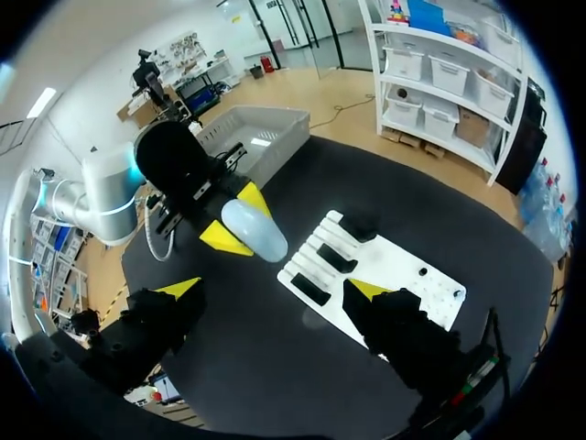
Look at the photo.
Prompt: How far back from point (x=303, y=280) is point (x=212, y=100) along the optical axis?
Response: ~9.1 ft

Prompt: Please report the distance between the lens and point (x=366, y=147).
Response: ~4.7 ft

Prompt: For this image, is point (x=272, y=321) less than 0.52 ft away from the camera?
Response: No

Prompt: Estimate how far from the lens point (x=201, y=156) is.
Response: ~0.7 ft

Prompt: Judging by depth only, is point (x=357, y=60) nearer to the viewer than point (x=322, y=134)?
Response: No

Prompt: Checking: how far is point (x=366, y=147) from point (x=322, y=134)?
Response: ~1.5 ft

